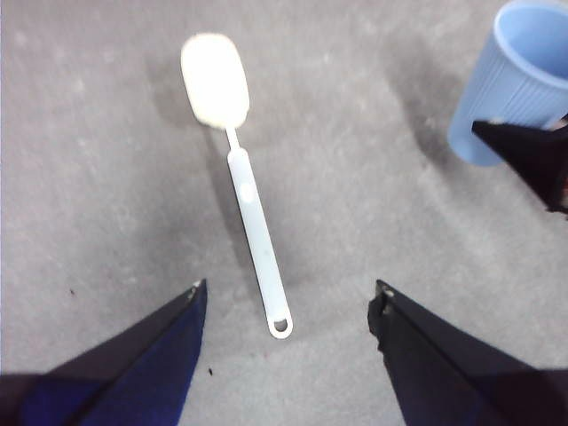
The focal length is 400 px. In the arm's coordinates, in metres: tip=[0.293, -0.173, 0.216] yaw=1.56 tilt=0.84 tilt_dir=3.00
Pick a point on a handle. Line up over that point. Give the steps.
Handle: pixel (279, 317)
Where the gripper would land: (254, 366)
Gap right in the picture ≈ 0.018 m
Gap up in the picture ≈ 0.037 m
Picture right, in the arm's axes = (cos(yaw), sin(yaw)) = (cos(1.56), sin(1.56)) = (0.011, 1.000)
Picture up, in the arm's axes = (-sin(yaw), cos(yaw)) = (-1.000, 0.011)
Move = gap right · picture right + gap up · picture up = 0.018 · (0.011, 1.000) + 0.037 · (-1.000, 0.011) = (-0.037, 0.018) m
Target = tip + move = (0.293, -0.173) + (-0.037, 0.018) = (0.256, -0.155) m
Distance to move = √((-0.037)² + 0.018²) = 0.041 m
Lined up to begin with (within 0.02 m)? 0.041 ≥ 0.02, so no
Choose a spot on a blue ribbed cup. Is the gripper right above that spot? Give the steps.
Blue ribbed cup: pixel (517, 86)
Where the gripper would land: (254, 366)
Gap right in the picture ≈ 0.163 m
Gap up in the picture ≈ 0.165 m
Picture right, in the arm's axes = (cos(yaw), sin(yaw)) = (cos(1.56), sin(1.56)) = (0.011, 1.000)
Picture up, in the arm's axes = (-sin(yaw), cos(yaw)) = (-1.000, 0.011)
Move = gap right · picture right + gap up · picture up = 0.163 · (0.011, 1.000) + 0.165 · (-1.000, 0.011) = (-0.163, 0.165) m
Target = tip + move = (0.293, -0.173) + (-0.163, 0.165) = (0.130, -0.008) m
Distance to move = √((-0.163)² + 0.165²) = 0.232 m
Lined up (within 0.02 m)? 0.232 ≥ 0.02, so no
